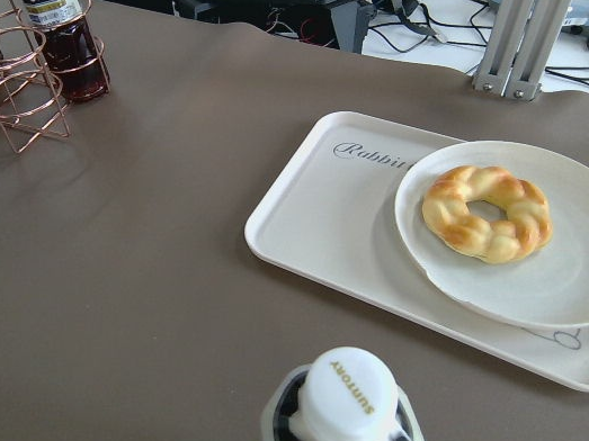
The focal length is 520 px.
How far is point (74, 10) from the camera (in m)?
0.579
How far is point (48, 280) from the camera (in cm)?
47.2
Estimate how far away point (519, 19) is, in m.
0.535
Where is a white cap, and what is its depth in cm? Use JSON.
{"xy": [349, 392], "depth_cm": 17.0}
